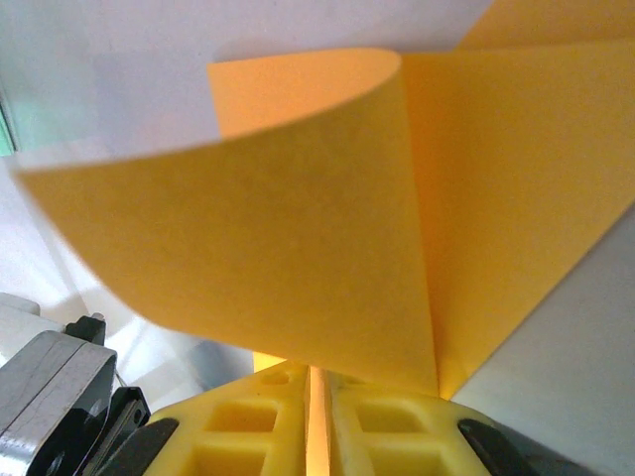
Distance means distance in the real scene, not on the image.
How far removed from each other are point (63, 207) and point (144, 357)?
0.33 m

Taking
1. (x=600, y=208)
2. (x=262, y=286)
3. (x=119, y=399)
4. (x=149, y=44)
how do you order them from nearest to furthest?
(x=600, y=208)
(x=262, y=286)
(x=149, y=44)
(x=119, y=399)

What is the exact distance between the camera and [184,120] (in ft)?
0.34

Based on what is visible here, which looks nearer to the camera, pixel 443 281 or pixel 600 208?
pixel 600 208

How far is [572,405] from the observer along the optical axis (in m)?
0.05

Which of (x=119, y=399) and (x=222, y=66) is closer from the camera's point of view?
(x=222, y=66)

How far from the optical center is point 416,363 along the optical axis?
0.07 m

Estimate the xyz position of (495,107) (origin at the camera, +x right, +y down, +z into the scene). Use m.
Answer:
(0.022, -0.016, 0.047)

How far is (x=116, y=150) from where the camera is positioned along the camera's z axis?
0.16m

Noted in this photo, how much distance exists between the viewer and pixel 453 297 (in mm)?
62

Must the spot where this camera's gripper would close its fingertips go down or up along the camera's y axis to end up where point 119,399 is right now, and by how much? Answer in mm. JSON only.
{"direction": "down", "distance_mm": 42}

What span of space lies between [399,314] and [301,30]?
0.05 metres

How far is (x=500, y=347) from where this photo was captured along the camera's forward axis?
0.06 metres

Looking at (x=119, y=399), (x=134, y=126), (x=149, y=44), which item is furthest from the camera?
(x=119, y=399)

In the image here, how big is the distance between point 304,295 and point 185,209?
2.3 cm

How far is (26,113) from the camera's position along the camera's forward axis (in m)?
0.30

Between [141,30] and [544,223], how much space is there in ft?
0.34

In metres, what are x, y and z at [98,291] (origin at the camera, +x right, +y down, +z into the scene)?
(-0.233, 0.057, 0.416)

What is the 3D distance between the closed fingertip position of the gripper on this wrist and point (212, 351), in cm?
9.8

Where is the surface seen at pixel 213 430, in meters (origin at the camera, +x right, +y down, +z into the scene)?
(-0.017, 0.031, 0.063)

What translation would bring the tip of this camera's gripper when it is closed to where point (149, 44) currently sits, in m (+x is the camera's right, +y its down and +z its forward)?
(-0.045, -0.084, 0.007)

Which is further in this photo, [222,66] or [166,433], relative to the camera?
[222,66]

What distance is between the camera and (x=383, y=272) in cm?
6.4

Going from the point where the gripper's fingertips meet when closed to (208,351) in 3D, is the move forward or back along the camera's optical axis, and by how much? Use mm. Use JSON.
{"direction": "forward", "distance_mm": 87}

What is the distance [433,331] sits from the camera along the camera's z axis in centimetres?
6.9

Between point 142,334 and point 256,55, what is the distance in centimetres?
28.5

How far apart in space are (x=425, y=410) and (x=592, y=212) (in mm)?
44
